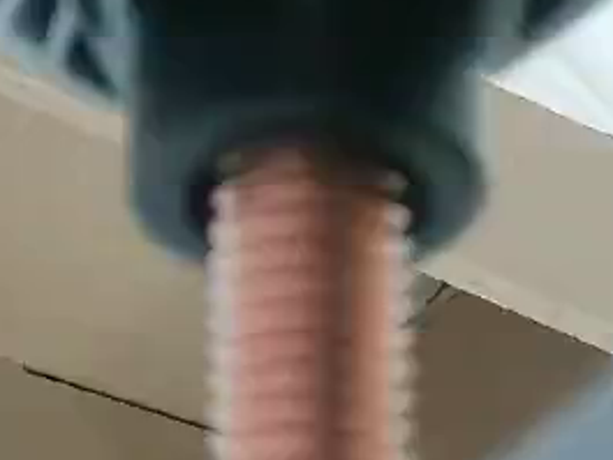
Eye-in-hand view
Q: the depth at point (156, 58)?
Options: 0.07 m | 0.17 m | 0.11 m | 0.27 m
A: 0.11 m
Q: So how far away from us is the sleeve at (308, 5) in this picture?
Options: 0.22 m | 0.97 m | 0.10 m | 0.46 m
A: 0.10 m
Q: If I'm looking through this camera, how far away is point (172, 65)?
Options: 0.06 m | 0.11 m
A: 0.11 m
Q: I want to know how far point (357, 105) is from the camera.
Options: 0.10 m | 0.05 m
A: 0.10 m
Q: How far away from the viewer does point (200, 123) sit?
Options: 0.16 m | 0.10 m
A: 0.10 m
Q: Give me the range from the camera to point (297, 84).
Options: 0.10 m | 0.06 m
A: 0.10 m
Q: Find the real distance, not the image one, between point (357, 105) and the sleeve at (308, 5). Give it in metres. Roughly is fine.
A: 0.01 m.
